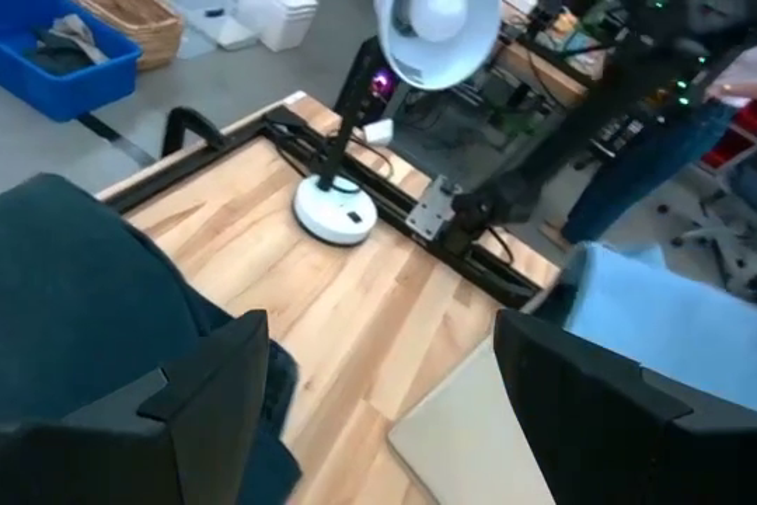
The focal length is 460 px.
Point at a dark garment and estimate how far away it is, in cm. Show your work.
Pixel: (646, 166)
Edge pixels: (630, 147), (659, 184)
Size in pixels = √((659 - 630)² + (184 - 147)²) = 47 px
Physical size ≈ 21.9 cm
Distance from the camera = focal length · physical size / size in pixels = 460 · 21.9 / 47 = 214.3 cm
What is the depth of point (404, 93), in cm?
225.3
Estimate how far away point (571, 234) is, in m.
2.474
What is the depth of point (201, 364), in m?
0.077
